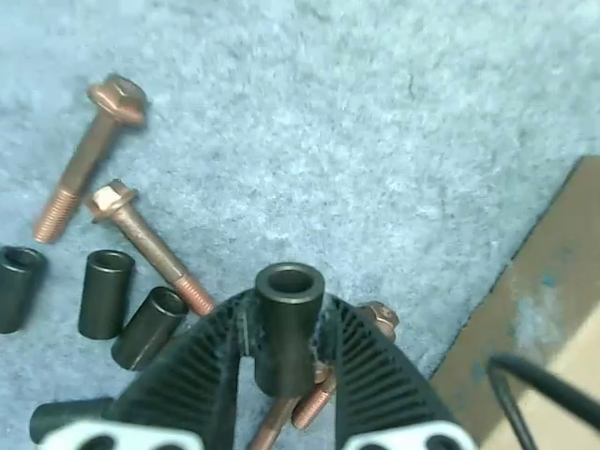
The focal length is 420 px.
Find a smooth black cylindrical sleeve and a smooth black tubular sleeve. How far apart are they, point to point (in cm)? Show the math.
Smooth black cylindrical sleeve: pixel (161, 313), depth ≈ 17.3 cm
Smooth black tubular sleeve: pixel (109, 267), depth ≈ 17.1 cm
Difference in the image plane ≈ 2.8 cm
Depth difference = 17.3 − 17.1 = 0.2 cm
Straight-line distance = √(difference in the image plane² + depth difference²) = √(2.8² + 0.2²) = 2.8 cm
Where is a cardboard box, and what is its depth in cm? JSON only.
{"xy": [536, 309], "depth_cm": 14.9}
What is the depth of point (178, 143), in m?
0.165
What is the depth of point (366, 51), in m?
0.153
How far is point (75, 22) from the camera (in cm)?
15.1
